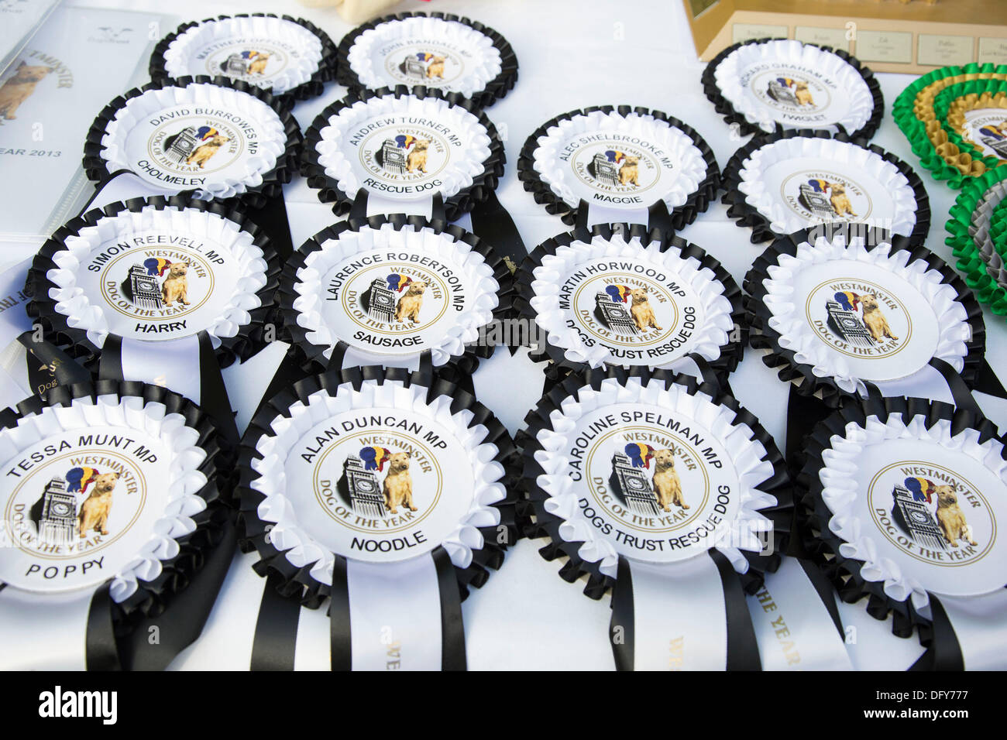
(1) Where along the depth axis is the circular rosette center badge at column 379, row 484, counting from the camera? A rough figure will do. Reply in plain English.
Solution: Close to 45 centimeters.
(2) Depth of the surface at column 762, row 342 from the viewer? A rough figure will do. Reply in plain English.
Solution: It's about 52 centimeters away.
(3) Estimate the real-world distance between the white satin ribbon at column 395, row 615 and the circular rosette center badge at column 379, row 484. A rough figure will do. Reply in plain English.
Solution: 6 centimeters
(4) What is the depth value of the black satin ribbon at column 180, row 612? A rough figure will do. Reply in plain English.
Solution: It's about 42 centimeters away.
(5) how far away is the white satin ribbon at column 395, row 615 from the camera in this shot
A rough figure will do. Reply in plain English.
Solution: Looks like 41 centimeters.
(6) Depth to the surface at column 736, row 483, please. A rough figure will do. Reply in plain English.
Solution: 46 centimeters or so.
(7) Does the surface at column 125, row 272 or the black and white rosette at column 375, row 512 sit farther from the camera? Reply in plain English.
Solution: The surface at column 125, row 272, it's more distant.
